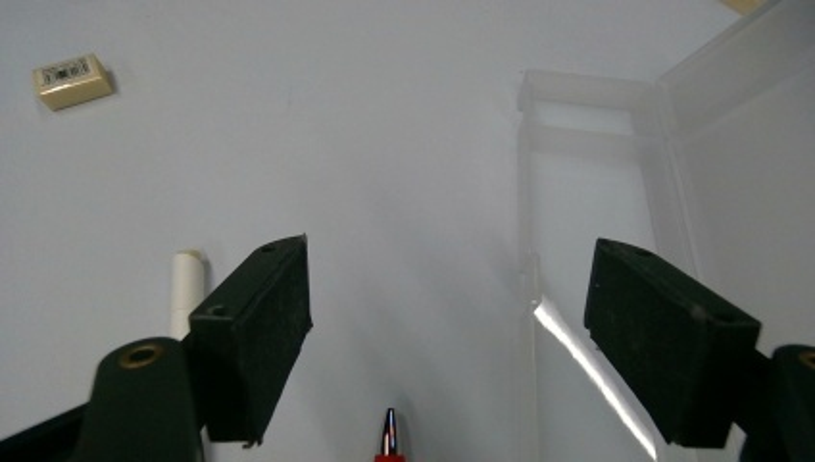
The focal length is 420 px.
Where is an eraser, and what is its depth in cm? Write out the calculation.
Pixel: (75, 81)
Opposite edges: (66, 60), (78, 104)
Size in the image = √((78 - 66)² + (104 - 60)²) = 46 px
Real size ≈ 2.6 cm
Depth = focal length × real size / size in the image = 420 × 2.6 / 46 = 23.7 cm
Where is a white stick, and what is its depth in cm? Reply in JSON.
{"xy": [187, 289], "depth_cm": 17.8}
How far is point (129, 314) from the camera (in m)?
0.180
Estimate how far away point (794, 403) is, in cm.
5.6
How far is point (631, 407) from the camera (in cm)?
17.0
